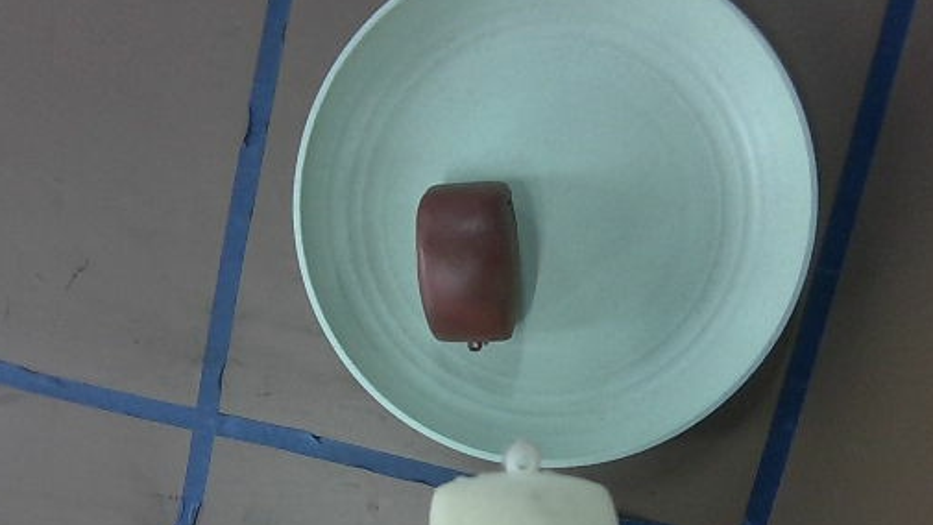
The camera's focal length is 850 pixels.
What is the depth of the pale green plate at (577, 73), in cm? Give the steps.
Physical size ≈ 19.6 cm
Opposite edges: (298, 171), (814, 232)
Size in pixels = √((814 - 298)² + (232 - 171)²) = 520 px
Distance = focal length · physical size / size in pixels = 850 · 19.6 / 520 = 32.0 cm
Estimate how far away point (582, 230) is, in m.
0.346
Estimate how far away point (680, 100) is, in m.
0.334
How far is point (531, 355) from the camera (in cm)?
35.5
